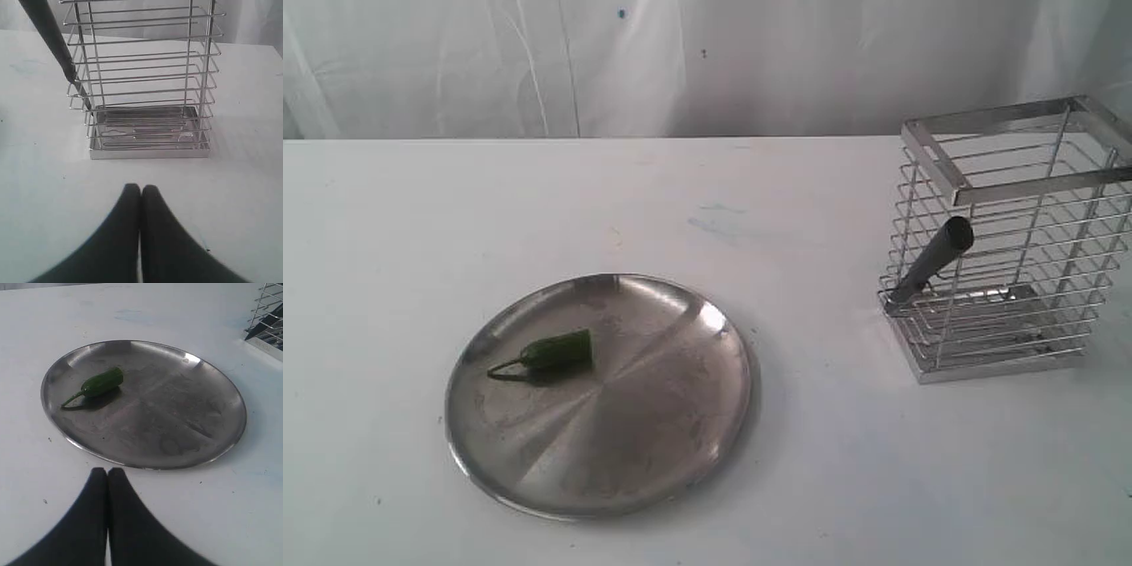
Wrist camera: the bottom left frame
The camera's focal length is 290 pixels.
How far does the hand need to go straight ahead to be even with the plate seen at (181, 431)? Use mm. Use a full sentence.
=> The fingertips would draw even with the plate seen at (181, 431) after a forward move of 204 mm.
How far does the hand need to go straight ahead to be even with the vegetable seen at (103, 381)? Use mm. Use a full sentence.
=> The fingertips would draw even with the vegetable seen at (103, 381) after a forward move of 255 mm.
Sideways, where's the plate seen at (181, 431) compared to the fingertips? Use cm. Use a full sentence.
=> Measured sideways from the fingers, the position of the plate seen at (181, 431) is 8.8 cm right.
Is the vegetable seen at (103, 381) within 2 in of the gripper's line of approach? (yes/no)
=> Yes.
